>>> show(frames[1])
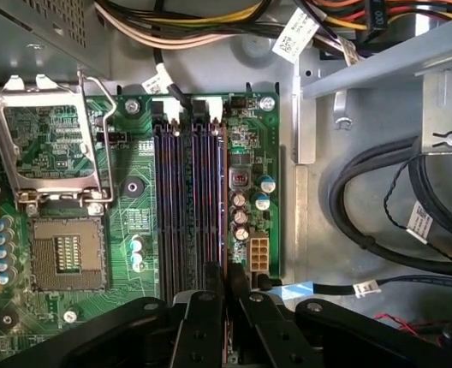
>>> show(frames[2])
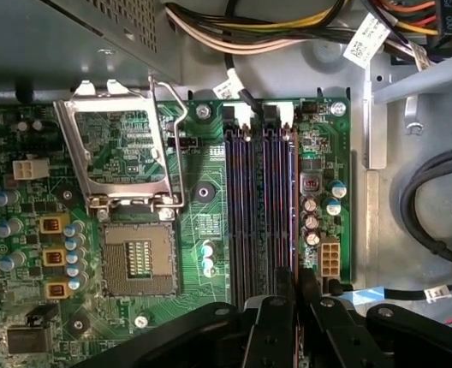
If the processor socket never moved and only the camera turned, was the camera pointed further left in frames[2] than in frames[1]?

Yes.

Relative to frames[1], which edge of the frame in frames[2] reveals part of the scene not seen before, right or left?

Left.

